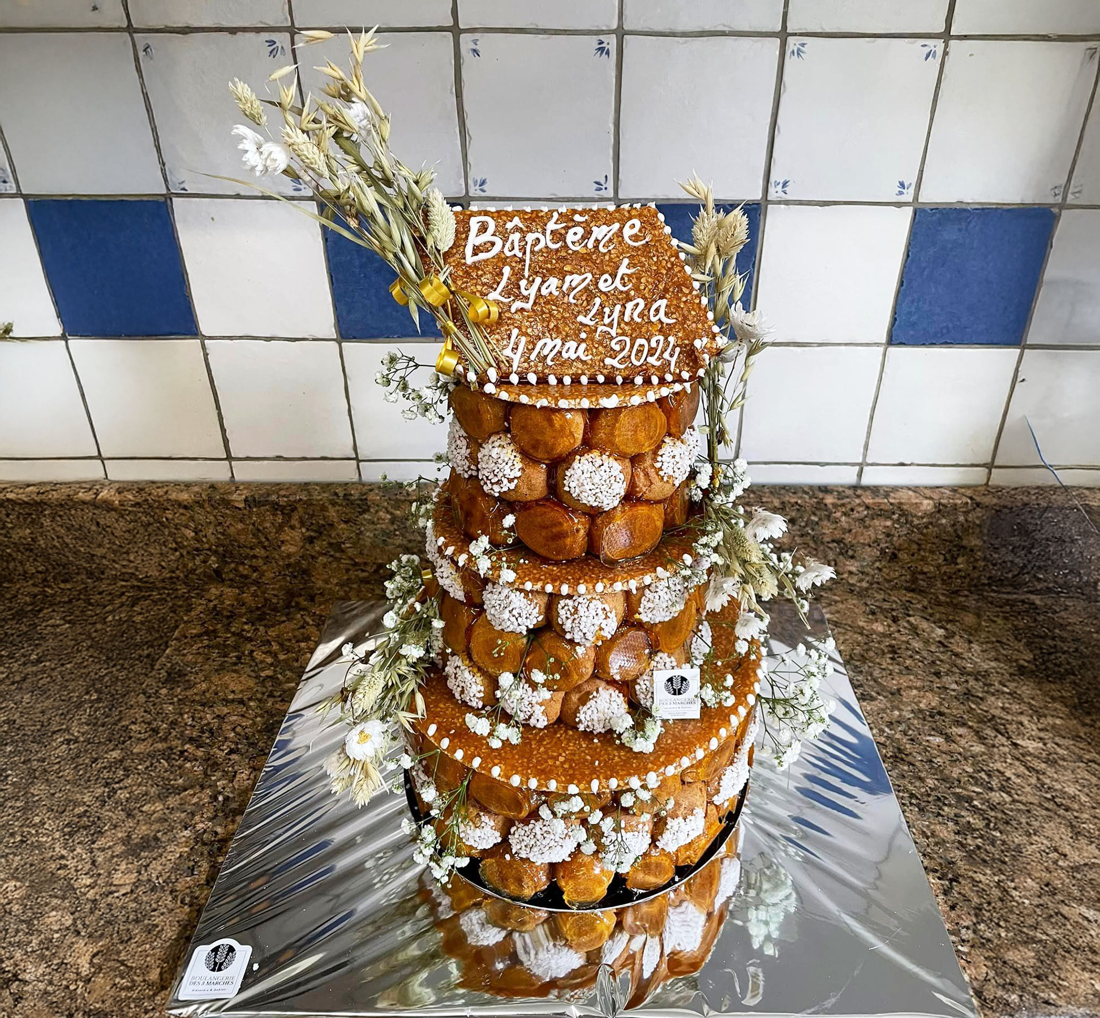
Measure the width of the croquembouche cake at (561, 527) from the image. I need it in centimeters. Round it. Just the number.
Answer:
21
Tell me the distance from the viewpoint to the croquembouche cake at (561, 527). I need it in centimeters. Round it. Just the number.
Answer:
70
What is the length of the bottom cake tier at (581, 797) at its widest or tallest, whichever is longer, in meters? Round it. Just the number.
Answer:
0.20
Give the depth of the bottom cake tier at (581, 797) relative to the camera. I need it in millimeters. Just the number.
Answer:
728
